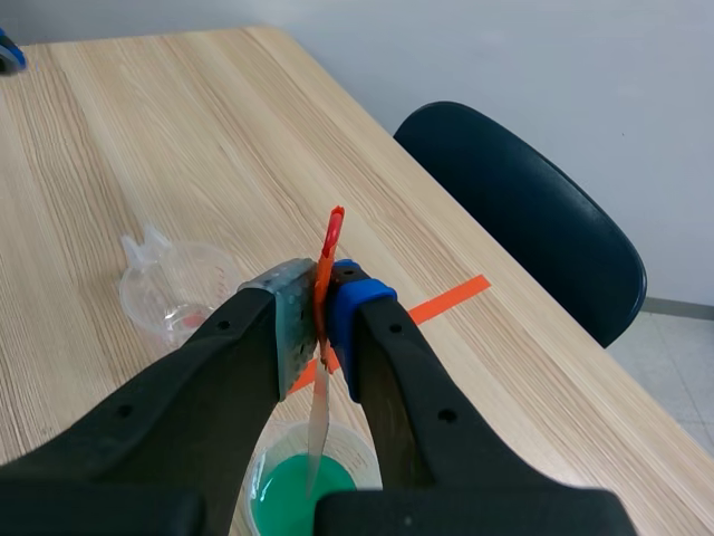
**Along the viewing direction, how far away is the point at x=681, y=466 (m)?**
0.435 m

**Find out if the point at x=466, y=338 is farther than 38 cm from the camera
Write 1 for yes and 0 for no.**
1

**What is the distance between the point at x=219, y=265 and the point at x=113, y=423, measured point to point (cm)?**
34.6 cm

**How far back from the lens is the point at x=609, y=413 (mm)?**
456 mm

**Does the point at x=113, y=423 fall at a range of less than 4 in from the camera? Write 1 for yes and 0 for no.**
1

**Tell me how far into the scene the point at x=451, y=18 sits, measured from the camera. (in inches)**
32.3 in

